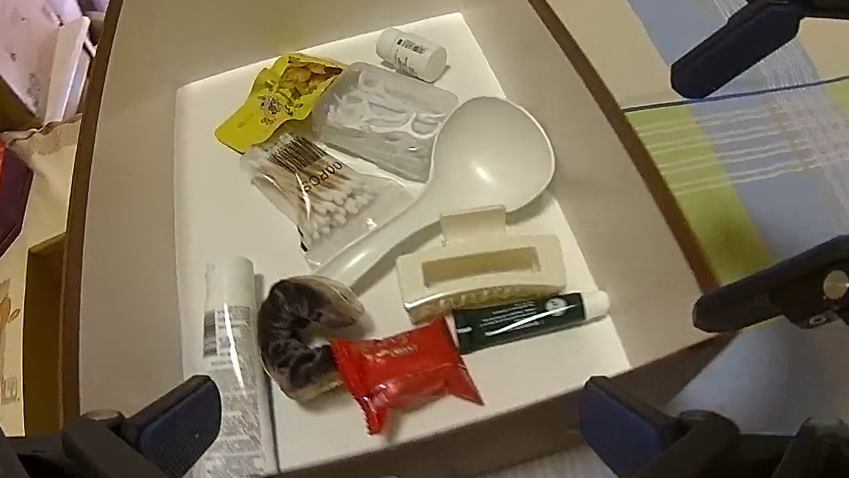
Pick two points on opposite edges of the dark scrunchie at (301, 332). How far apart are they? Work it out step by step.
Physical size ≈ 5.9 cm
Opposite edges: (277, 383), (337, 282)
Size in the image = √((337 − 277)² + (383 − 282)²) = 117 px
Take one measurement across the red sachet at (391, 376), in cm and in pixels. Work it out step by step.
Physical size ≈ 5.9 cm
Opposite edges: (348, 390), (461, 355)
Size in the image = √((461 − 348)² + (390 − 355)²) = 118 px
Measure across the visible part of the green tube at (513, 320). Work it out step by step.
Physical size ≈ 7.0 cm
Opposite edges: (456, 335), (584, 302)
Size in the image = √((584 − 456)² + (335 − 302)²) = 132 px
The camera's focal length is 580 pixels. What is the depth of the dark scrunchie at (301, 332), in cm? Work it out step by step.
Distance = focal length × physical size / size in the image = 580 × 5.9 / 117 = 29.2 cm
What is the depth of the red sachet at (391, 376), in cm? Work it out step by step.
Distance = focal length × physical size / size in the image = 580 × 5.9 / 118 = 29.0 cm
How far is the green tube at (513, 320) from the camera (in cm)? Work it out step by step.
Distance = focal length × physical size / size in the image = 580 × 7.0 / 132 = 30.8 cm
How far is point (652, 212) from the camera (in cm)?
21.5
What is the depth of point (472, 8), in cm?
39.6
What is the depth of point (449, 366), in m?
0.279
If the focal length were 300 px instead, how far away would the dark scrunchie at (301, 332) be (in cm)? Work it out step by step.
Distance = focal length × physical size / size in the image = 300 × 5.9 / 117 = 15.1 cm
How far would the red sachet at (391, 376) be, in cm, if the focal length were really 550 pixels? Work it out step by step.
Distance = focal length × physical size / size in the image = 550 × 5.9 / 118 = 27.5 cm
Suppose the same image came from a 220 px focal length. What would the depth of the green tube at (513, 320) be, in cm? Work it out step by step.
Distance = focal length × physical size / size in the image = 220 × 7.0 / 132 = 11.7 cm
